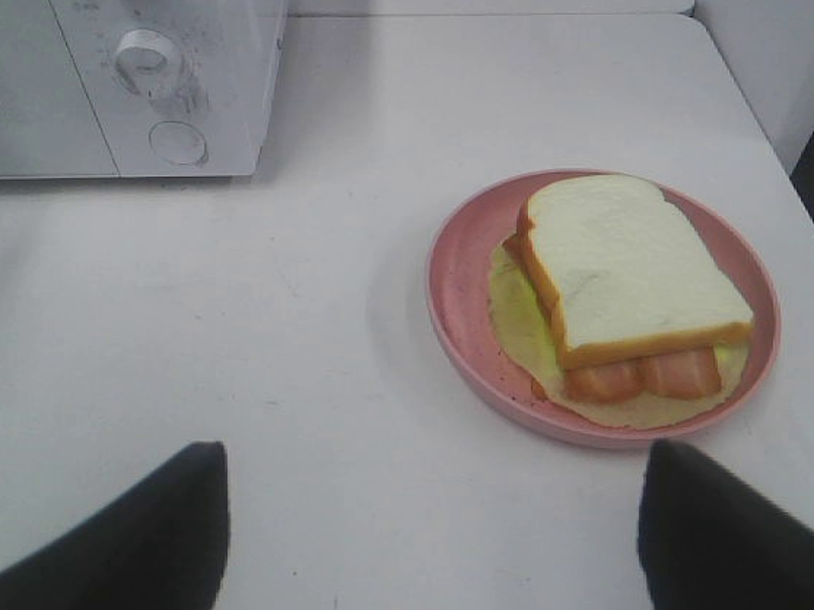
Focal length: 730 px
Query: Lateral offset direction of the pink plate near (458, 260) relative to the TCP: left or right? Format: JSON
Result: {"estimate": "right"}
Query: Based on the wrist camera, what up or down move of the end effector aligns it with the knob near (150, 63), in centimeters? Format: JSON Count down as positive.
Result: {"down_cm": -5.2}
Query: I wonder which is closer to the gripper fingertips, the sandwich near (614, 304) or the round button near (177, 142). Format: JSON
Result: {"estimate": "sandwich"}
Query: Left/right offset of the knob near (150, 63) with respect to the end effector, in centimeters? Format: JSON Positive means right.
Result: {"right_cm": -15.7}
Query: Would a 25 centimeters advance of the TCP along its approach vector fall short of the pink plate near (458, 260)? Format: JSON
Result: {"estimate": true}
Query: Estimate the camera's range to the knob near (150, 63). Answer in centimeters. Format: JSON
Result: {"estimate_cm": 42.1}
